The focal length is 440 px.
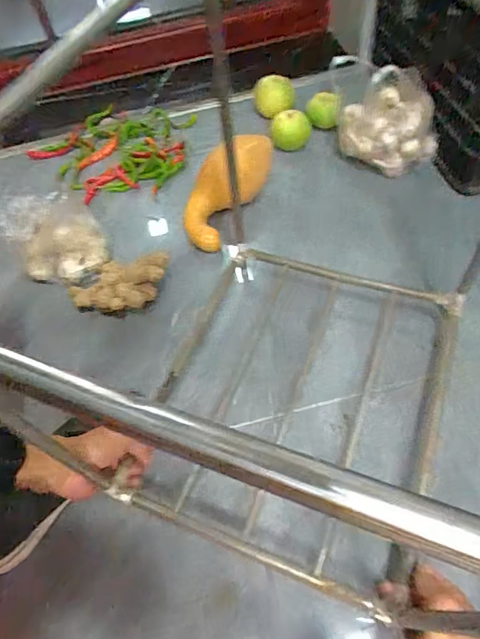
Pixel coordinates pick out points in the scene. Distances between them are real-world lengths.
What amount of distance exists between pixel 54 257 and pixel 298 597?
0.64m

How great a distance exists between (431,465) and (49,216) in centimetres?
68.8

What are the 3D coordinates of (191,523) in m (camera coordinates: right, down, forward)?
(-0.056, 0.235, 0.507)

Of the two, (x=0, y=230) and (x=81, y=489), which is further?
(x=0, y=230)

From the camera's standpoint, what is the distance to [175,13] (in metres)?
1.07

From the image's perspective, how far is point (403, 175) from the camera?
865 mm

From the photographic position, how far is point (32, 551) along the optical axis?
0.56m

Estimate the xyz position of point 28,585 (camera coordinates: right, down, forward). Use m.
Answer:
(-0.264, 0.332, 0.548)

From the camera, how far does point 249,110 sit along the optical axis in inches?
41.32

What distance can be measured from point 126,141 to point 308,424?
0.78 metres

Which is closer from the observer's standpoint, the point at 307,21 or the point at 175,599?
the point at 175,599

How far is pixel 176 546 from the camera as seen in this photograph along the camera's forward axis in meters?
0.55

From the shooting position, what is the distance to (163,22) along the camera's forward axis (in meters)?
1.08

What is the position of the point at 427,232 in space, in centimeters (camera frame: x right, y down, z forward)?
(35.6, -16.6, 83.2)

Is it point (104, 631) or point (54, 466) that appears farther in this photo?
point (104, 631)

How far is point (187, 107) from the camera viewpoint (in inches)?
42.76

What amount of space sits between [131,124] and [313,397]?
0.79 meters

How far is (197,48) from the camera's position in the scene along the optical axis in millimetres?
1190

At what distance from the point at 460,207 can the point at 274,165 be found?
37.0 centimetres

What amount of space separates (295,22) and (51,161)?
0.70m

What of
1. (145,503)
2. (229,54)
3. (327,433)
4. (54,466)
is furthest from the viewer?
(229,54)

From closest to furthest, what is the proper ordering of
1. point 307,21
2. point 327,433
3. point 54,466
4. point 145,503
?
point 54,466 < point 145,503 < point 327,433 < point 307,21

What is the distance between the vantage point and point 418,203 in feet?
2.79
